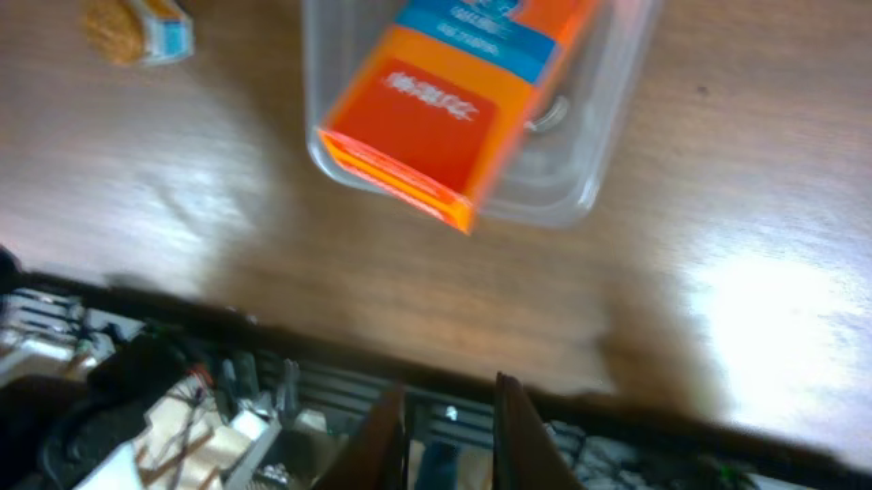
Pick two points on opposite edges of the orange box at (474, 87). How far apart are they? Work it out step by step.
Actual size ≈ 6.5 cm
Edge pixels: (386, 35), (527, 118)
Size in the image = √((527 - 386)² + (118 - 35)²) = 164 px
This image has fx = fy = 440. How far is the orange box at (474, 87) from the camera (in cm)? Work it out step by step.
Distance from the camera = focal length · actual size / size in the image = 440 · 6.5 / 164 = 17.4 cm
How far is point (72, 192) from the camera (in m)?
0.406
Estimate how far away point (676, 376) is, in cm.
33.5
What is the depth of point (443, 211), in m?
0.180
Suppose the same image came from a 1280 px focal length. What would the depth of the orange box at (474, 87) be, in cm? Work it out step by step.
Distance from the camera = focal length · actual size / size in the image = 1280 · 6.5 / 164 = 50.7 cm
